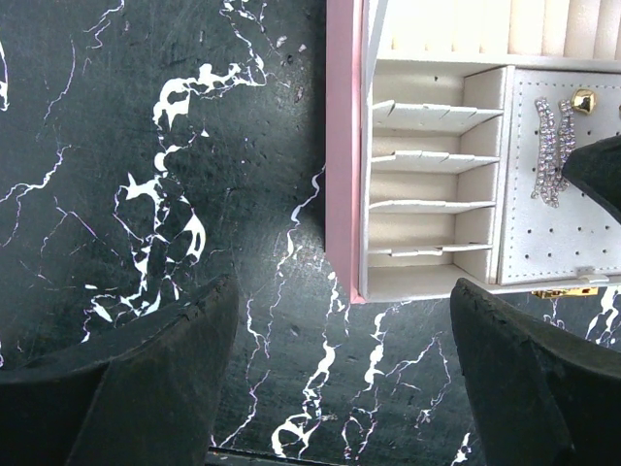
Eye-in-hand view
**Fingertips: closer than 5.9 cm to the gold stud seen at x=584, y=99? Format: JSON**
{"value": false}

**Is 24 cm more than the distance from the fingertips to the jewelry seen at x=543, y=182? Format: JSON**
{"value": true}

